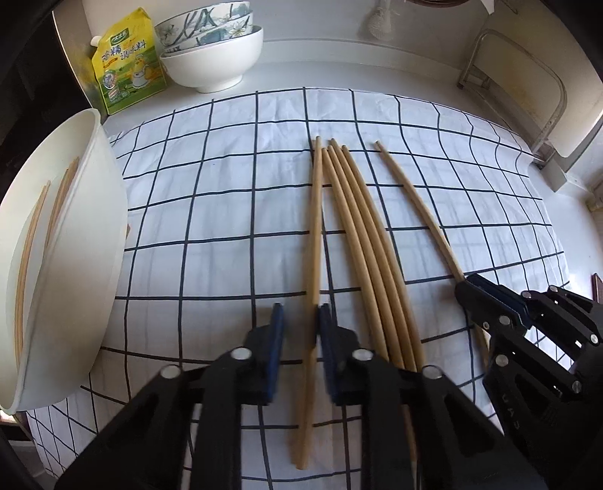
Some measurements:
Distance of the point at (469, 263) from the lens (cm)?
It's 14.2 centimetres away.
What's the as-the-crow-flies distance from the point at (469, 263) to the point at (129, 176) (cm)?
About 30.8 centimetres.
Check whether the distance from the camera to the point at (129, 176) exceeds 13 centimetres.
yes
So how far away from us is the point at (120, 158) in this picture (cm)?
Approximately 18.1 centimetres.
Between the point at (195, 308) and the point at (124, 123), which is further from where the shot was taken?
the point at (124, 123)
